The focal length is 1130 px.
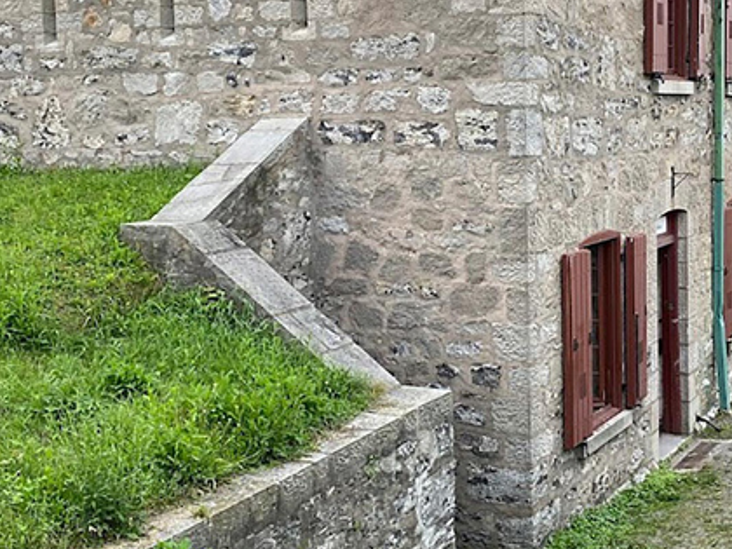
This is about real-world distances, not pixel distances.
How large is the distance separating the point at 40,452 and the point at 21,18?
585 cm

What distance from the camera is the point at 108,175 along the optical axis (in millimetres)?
8996

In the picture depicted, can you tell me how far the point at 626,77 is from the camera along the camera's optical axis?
8.94 metres

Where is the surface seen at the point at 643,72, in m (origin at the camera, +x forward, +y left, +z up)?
(9.29, -2.32, 1.69)

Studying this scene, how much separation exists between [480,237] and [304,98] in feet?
5.83

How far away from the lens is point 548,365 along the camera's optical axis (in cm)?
774

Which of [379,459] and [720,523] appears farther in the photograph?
[720,523]

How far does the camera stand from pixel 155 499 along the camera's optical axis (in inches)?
185

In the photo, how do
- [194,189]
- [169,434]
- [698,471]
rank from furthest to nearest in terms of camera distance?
[698,471] → [194,189] → [169,434]

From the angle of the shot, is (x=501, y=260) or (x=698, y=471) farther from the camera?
(x=698, y=471)

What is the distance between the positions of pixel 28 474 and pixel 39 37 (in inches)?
229

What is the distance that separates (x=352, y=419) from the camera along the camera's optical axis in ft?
19.4

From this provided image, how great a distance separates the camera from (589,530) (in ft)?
26.4

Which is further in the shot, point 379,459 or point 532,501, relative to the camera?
point 532,501

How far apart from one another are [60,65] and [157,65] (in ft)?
3.34

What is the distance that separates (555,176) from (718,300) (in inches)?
174

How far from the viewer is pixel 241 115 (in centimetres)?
868

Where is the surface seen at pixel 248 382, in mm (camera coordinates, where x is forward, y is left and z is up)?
(5719, 592, -542)

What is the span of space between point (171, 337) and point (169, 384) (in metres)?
0.68

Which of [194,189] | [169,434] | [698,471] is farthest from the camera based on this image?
[698,471]

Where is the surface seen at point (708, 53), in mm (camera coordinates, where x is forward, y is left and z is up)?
(10772, -3322, 2145)

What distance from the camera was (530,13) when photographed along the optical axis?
7286 mm

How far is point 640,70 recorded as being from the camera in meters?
9.25
